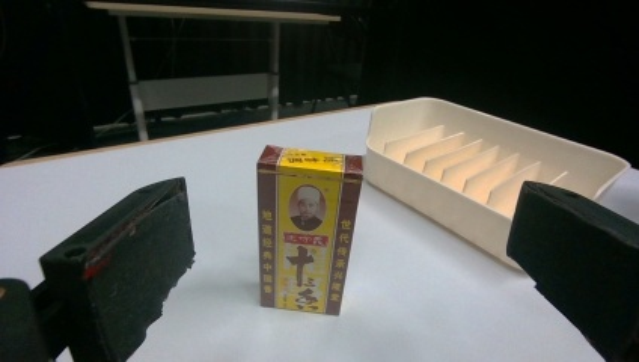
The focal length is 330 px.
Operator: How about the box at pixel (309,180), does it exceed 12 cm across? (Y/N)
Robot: N.
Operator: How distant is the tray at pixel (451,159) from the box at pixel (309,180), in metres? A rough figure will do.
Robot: roughly 0.26 m
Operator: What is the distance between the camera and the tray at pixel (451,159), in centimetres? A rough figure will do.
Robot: About 38 cm from the camera.
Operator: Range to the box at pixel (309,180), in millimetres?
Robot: Approximately 186 mm.
